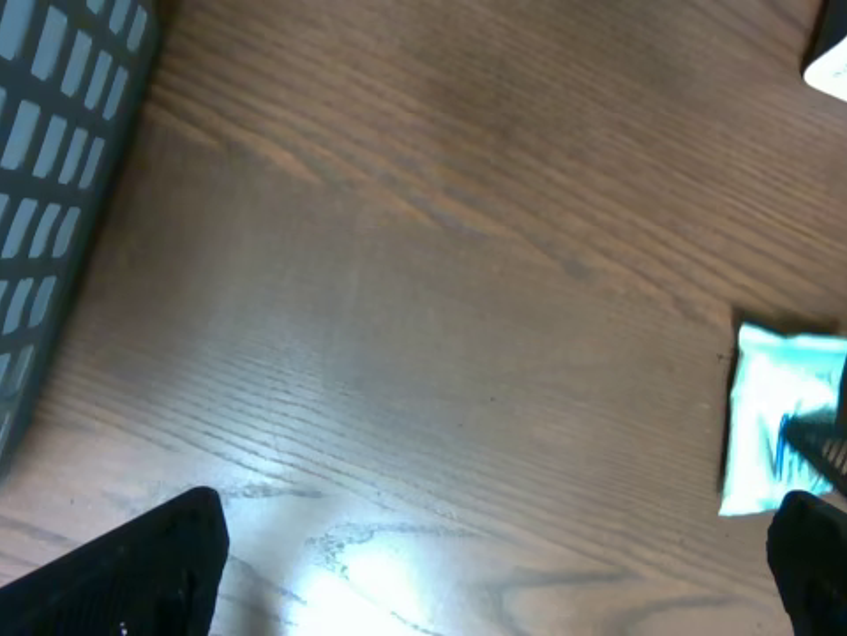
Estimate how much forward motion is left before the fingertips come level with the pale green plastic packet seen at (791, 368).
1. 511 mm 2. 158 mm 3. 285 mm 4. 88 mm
3.
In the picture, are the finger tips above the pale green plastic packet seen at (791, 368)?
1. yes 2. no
2.
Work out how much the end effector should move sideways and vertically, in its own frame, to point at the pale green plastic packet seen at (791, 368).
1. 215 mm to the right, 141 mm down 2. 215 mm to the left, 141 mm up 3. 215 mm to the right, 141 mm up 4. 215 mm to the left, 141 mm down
1.
